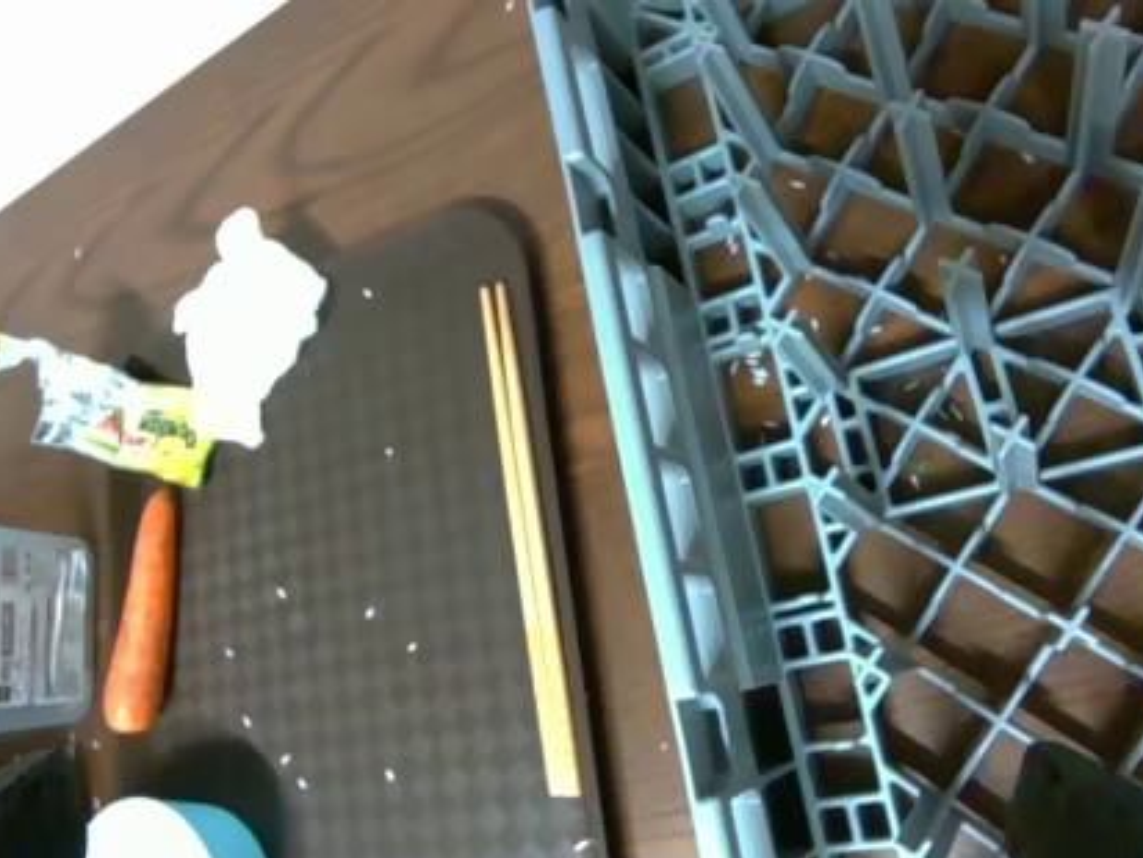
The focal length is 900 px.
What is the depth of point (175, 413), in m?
0.528
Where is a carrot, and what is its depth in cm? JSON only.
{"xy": [148, 624], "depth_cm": 50.0}
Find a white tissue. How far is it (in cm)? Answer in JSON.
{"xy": [244, 316], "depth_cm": 49.0}
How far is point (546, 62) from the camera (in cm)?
32.7
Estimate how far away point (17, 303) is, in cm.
63.8
